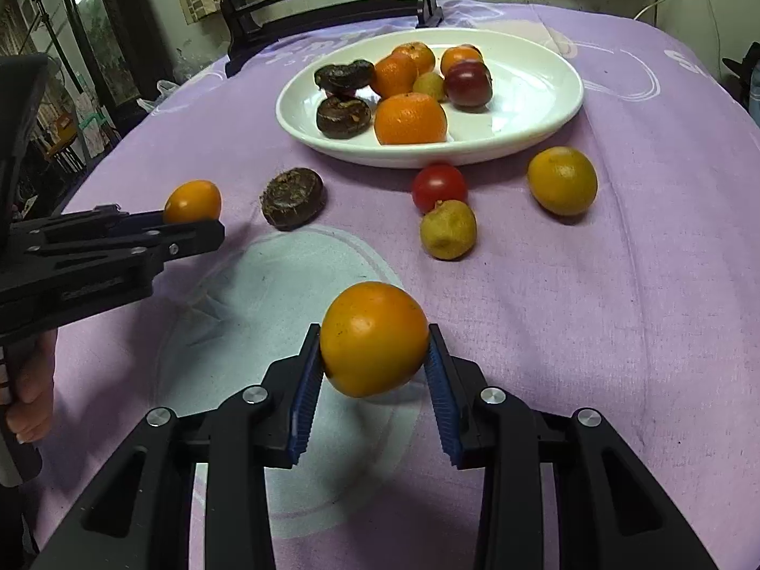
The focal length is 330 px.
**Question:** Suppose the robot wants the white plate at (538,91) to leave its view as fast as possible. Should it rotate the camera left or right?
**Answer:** Left

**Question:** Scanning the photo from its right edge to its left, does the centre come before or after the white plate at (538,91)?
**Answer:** After

